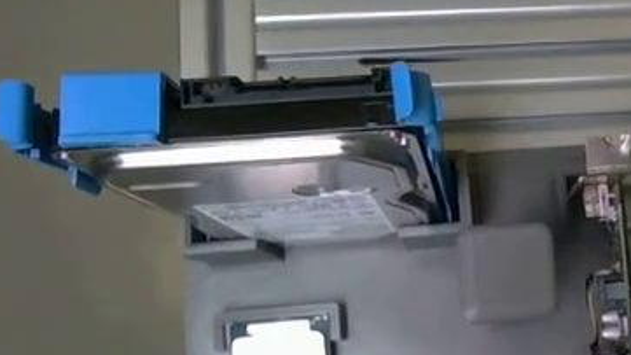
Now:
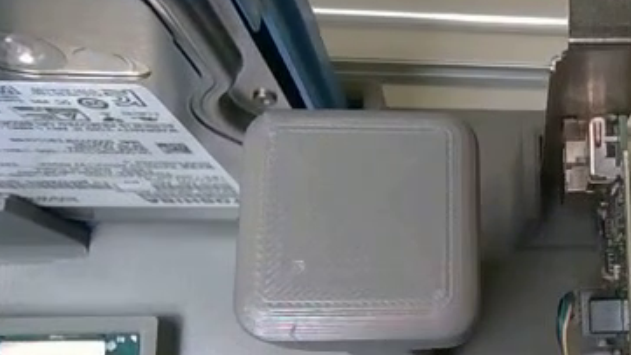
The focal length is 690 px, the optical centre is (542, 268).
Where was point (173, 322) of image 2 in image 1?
[343, 306]
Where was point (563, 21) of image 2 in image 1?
[574, 79]
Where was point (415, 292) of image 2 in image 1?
[534, 301]
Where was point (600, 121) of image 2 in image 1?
[604, 186]
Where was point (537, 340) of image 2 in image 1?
[572, 300]
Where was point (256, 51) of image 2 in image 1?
[426, 173]
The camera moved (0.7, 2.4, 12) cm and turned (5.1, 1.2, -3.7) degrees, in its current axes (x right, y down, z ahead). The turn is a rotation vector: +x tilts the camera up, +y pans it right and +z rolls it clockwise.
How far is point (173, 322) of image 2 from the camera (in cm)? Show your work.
In image 1: (343, 306)
Lens distortion: small
With the camera's turn undone = (343, 306) rotated by (-5.1, -1.2, 3.7) degrees = (321, 355)
Shift in x = 321 - 173 = 148 px
Pixels from centre = 321 - 542 = -221 px
Depth = (focal length * move right - pixels from centre * move ahead) / shift = (690 * 0.7 - (-221) * 12) / 148 = (483 - (-2652)) / 148 = 3135 / 148 = 21.2 cm
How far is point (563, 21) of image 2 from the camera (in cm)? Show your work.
In image 1: (574, 79)
Lens distortion: small
With the camera's turn undone = (574, 79) rotated by (-5.1, -1.2, 3.7) degrees = (569, 146)
Shift in y = 146 - 21 = 125 px
Pixels from centre = 146 - 268 = -122 px
Depth = (focal length * move down - pixels from centre * move ahead) / shift = (690 * 2.4 - (-122) * 12) / 125 = (1656 - (-1464)) / 125 = 3120 / 125 = 25.0 cm
